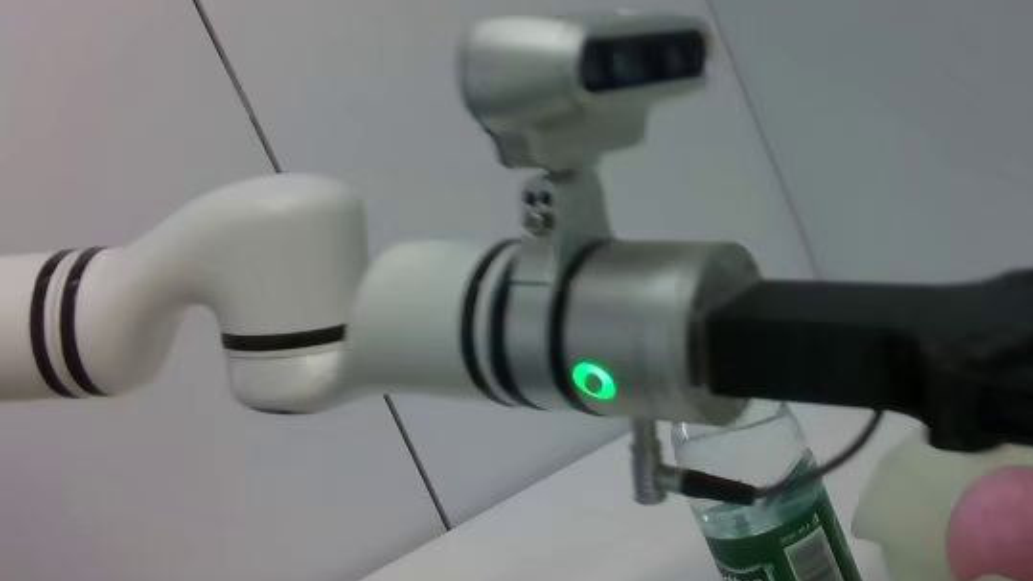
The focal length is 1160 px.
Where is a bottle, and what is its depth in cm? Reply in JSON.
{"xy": [780, 555], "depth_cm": 49.9}
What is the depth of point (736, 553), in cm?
50.5
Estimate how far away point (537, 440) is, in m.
0.930
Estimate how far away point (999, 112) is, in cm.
70.8
